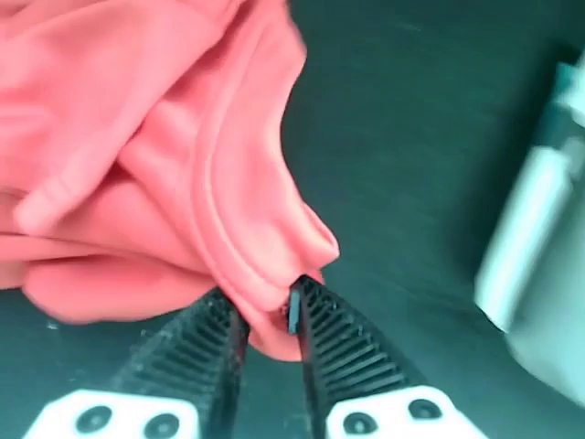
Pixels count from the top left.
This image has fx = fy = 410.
Next: depth of the spot at pixel (504,305) minus depth of the spot at pixel (391,410). (Unit: mm)
About 123 mm

Could you work out the distance between the spot at pixel (413,257) and the spot at pixel (391,410) in mm?
About 164 mm

Please verify whether the lens is less than 100 mm from the spot at pixel (348,175).
No

